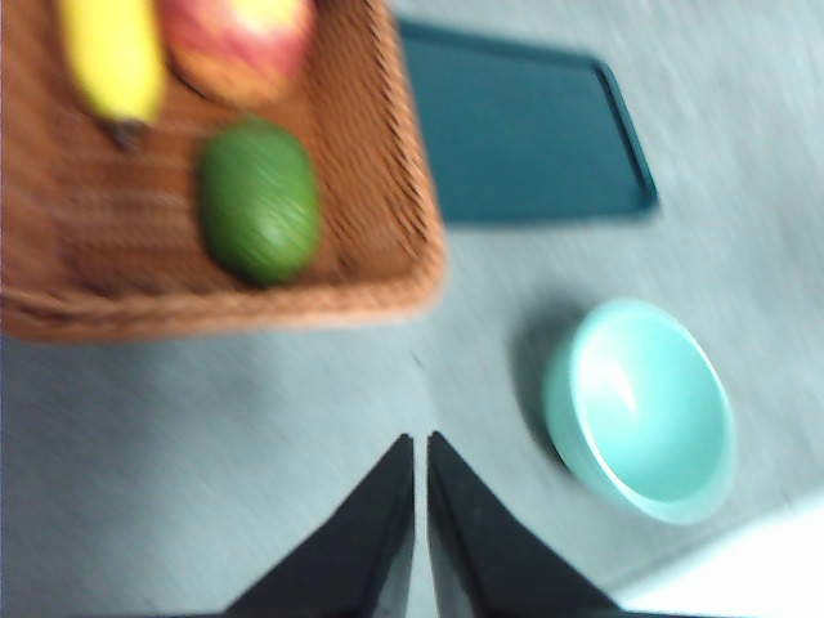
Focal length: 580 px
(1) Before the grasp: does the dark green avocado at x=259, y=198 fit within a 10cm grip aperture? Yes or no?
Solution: Yes.
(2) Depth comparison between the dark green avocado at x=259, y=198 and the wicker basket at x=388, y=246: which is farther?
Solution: The wicker basket.
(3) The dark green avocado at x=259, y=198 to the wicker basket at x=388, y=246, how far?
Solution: 7.3cm.
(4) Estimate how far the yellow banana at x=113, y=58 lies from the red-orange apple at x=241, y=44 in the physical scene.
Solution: 5.5cm.
